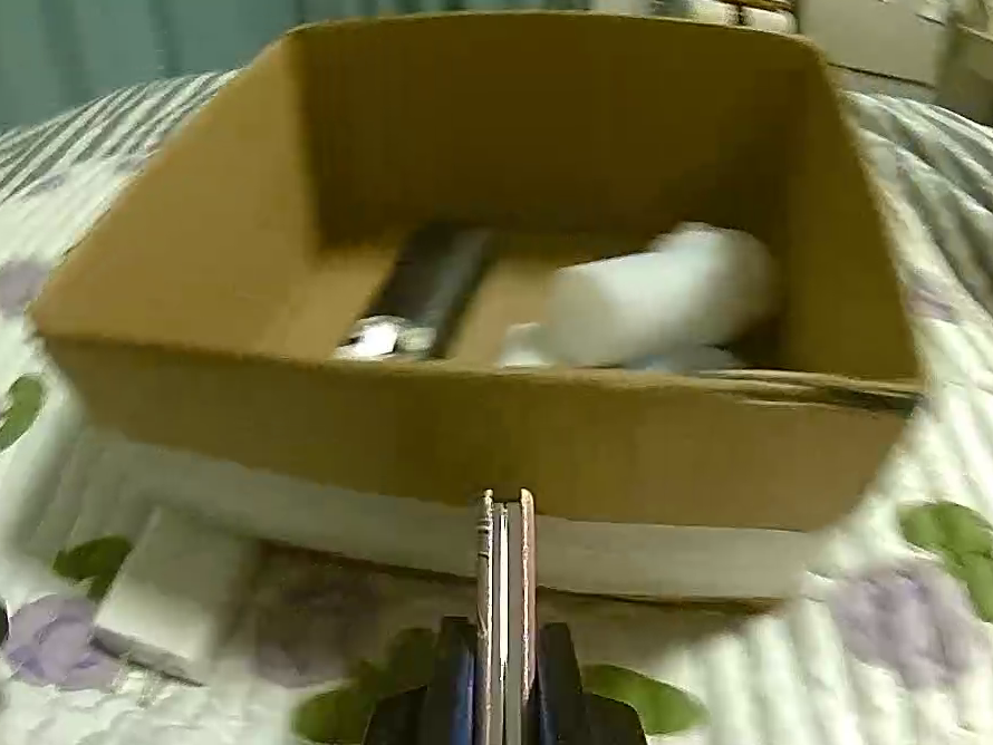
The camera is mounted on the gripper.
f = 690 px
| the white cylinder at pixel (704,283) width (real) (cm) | 3.4 |
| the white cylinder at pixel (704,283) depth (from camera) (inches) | 8.6 |
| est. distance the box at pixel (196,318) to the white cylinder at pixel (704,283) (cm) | 17.7 |
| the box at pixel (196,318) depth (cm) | 22.4 |
